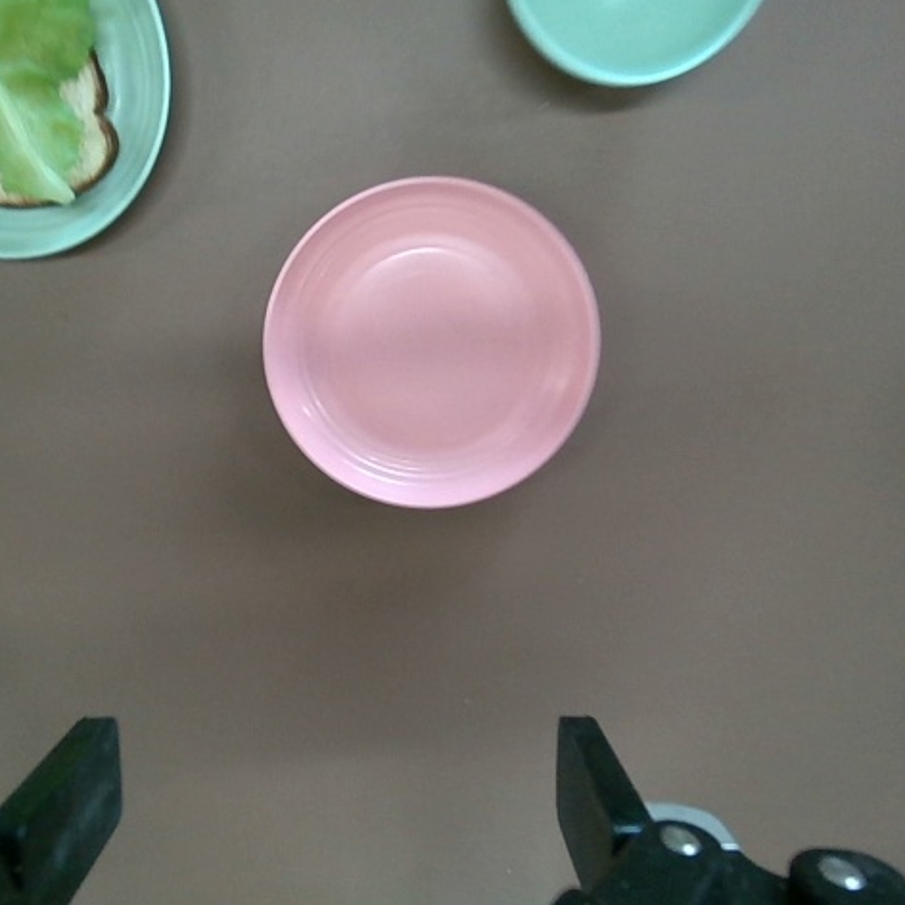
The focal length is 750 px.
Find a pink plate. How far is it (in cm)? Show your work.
Position in the image: (430, 338)
Endpoints: (263, 343), (599, 343)
Span in pixels = 599 - 263 = 336 px
Physical span: about 19.7 cm
Depth = focal length * physical span / span in pixels = 750 * 19.7 / 336 = 44.0 cm
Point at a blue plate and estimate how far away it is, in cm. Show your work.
Position in the image: (608, 33)
Endpoints: (526, 35), (735, 35)
Span in pixels = 735 - 526 = 209 px
Physical span: about 10.2 cm
Depth = focal length * physical span / span in pixels = 750 * 10.2 / 209 = 36.6 cm
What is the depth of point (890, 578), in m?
0.514
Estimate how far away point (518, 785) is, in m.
0.566
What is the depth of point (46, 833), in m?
0.118
